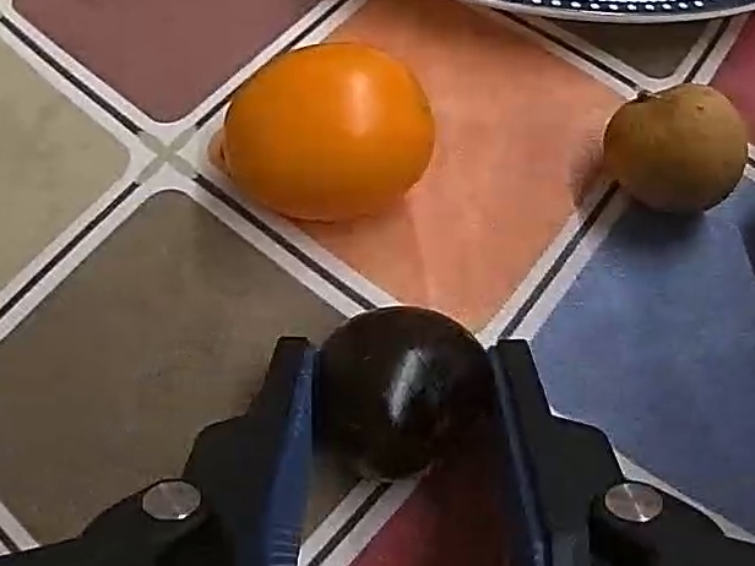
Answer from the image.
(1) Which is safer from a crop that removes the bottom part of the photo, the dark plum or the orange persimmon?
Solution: the orange persimmon
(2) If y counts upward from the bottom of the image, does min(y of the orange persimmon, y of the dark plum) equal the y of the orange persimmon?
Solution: no
